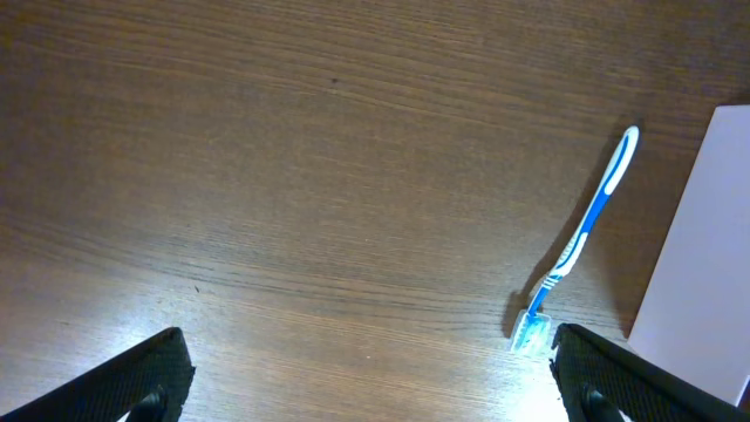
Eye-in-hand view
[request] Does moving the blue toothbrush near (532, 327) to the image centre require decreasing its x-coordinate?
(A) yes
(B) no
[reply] (A)
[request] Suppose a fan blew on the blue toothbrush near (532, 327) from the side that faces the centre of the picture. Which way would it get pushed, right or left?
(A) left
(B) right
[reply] (B)
